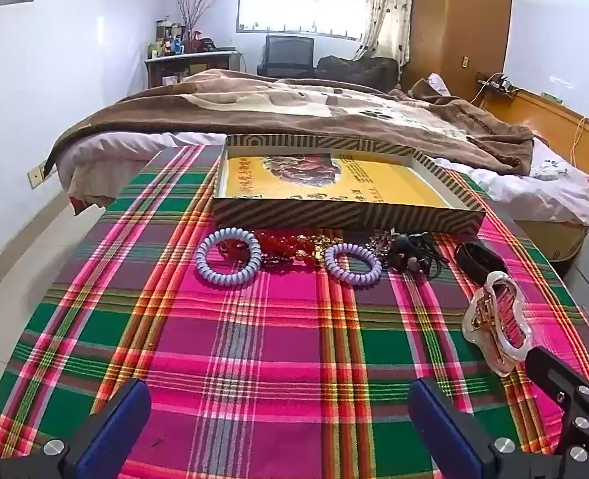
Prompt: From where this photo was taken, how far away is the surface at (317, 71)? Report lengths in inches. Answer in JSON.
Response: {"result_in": 94.9}

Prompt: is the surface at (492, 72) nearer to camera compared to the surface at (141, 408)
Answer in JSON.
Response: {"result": false}

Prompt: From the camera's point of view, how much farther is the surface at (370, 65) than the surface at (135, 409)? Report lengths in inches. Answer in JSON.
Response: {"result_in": 88.2}

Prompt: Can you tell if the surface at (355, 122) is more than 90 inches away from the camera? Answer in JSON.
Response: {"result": false}

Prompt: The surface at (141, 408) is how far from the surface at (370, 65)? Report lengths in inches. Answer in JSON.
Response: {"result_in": 111.4}

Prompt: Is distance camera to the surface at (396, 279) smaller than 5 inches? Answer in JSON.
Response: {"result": false}

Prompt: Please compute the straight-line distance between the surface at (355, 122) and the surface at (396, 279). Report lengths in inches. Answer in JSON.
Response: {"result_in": 32.9}

